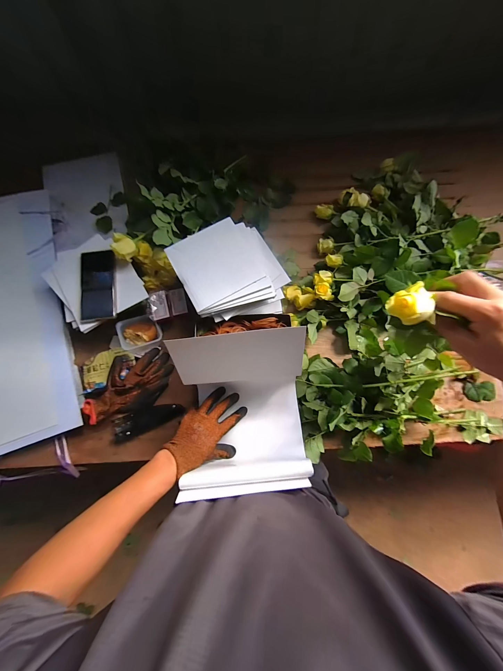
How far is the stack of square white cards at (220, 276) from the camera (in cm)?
49.4
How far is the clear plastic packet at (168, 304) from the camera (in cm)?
58.1
